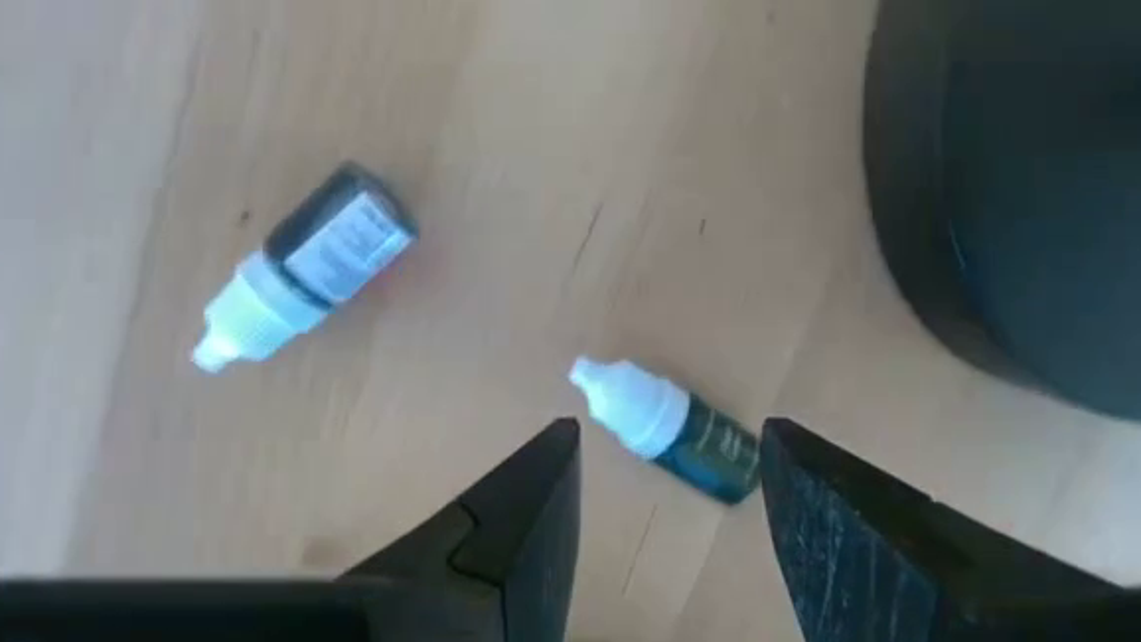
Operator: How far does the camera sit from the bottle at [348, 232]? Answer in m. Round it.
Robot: Around 0.11 metres
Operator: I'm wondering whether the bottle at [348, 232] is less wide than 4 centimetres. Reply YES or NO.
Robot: YES
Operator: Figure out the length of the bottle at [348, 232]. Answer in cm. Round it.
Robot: Around 5 centimetres
